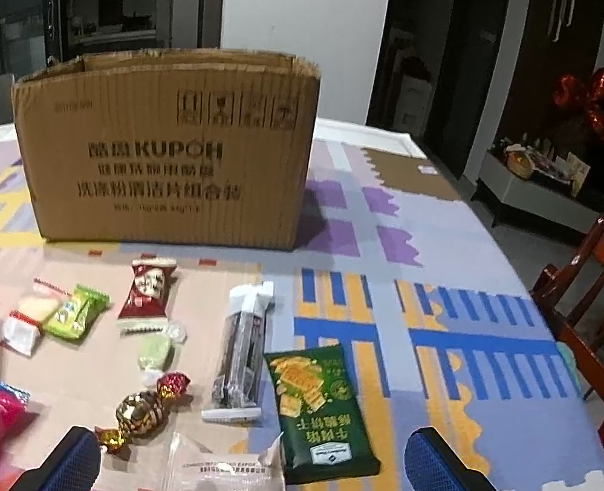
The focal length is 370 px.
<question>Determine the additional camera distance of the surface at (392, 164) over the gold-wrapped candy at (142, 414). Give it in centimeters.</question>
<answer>39.6 cm.</answer>
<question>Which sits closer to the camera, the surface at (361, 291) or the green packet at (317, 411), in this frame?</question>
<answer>The green packet at (317, 411).</answer>
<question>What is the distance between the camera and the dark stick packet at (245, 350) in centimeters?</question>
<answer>21.0 cm.</answer>
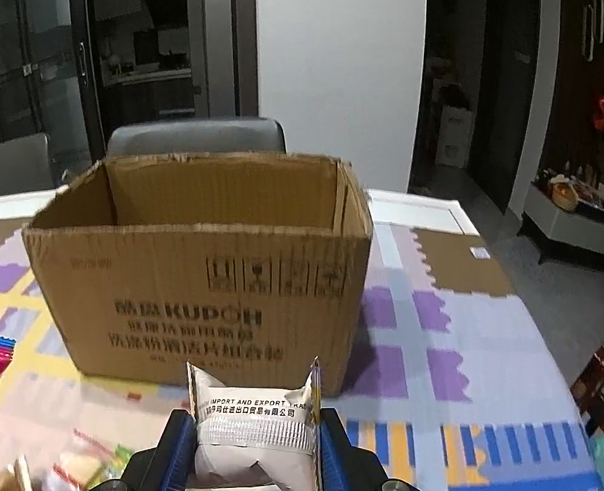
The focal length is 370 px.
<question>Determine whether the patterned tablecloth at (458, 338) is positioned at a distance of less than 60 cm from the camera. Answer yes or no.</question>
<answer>Yes.</answer>
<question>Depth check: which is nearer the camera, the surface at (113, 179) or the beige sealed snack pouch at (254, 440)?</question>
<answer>The beige sealed snack pouch at (254, 440).</answer>
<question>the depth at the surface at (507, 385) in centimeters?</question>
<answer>30.6 cm.</answer>
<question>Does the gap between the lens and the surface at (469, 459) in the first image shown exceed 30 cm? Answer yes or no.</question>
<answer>No.</answer>
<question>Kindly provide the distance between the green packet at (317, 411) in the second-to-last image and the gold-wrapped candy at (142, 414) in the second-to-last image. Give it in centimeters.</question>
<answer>9.5 cm.</answer>
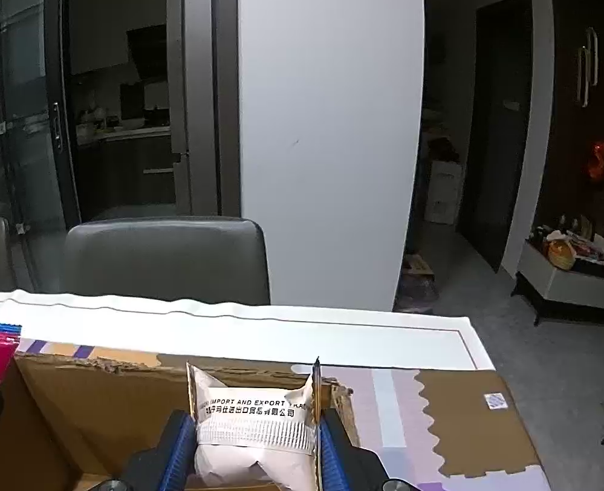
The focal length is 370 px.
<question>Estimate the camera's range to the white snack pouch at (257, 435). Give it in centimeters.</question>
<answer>9.9 cm.</answer>
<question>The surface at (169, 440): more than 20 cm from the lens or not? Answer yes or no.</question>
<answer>No.</answer>
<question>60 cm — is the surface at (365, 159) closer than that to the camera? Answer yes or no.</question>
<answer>No.</answer>
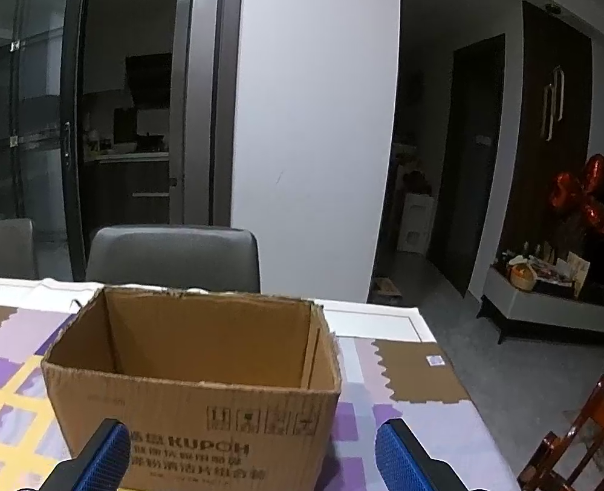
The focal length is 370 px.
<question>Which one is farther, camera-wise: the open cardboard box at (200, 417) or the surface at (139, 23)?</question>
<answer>The surface at (139, 23).</answer>
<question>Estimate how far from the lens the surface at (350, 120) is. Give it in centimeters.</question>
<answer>137.0 cm.</answer>
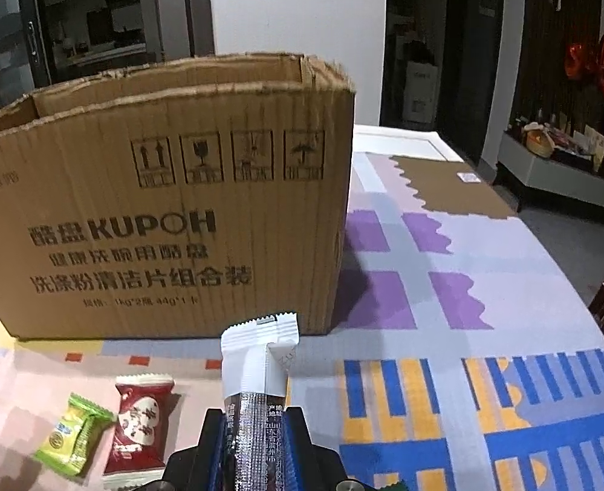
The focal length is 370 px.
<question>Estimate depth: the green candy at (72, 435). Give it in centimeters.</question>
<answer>14.9 cm.</answer>
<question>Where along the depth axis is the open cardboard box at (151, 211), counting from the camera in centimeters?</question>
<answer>16.5 cm.</answer>
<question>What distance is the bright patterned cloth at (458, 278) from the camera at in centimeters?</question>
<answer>29.0 cm.</answer>
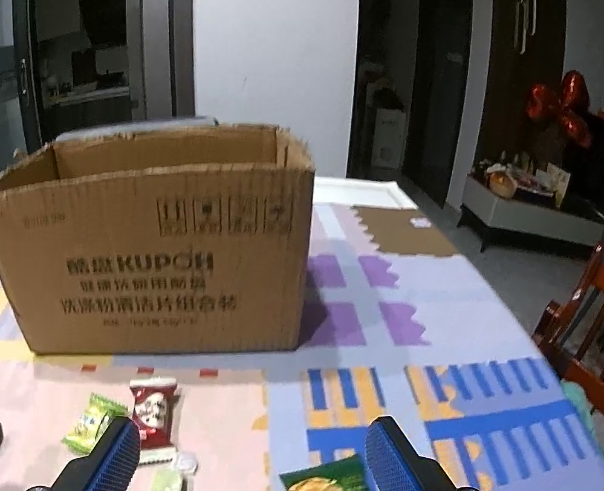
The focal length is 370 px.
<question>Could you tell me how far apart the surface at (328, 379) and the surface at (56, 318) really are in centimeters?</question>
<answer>21.8 cm.</answer>
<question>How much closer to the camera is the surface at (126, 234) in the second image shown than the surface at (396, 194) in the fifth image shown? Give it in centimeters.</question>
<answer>20.5 cm.</answer>
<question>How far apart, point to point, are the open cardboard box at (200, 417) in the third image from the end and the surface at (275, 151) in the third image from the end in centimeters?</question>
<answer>124.8 cm.</answer>
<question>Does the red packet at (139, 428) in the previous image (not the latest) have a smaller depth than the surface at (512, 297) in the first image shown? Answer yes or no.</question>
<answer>Yes.</answer>
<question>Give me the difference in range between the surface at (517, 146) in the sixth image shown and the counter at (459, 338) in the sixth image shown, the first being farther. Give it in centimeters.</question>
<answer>195.8 cm.</answer>
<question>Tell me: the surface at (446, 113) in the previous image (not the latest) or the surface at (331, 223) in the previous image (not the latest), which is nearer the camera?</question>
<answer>The surface at (331, 223) in the previous image (not the latest).</answer>
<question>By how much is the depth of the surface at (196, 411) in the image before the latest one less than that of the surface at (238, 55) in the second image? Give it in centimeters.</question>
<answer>105.9 cm.</answer>
